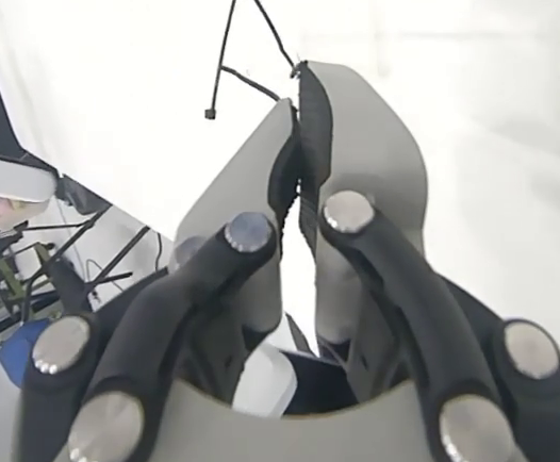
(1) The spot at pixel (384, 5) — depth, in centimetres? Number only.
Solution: 16.6
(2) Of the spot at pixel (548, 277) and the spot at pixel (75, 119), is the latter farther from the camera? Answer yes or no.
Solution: yes
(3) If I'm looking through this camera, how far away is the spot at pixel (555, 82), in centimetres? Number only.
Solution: 13.6
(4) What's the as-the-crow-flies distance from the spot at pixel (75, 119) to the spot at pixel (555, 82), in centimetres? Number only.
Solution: 49.3
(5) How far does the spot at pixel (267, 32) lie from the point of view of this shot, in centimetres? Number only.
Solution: 22.3
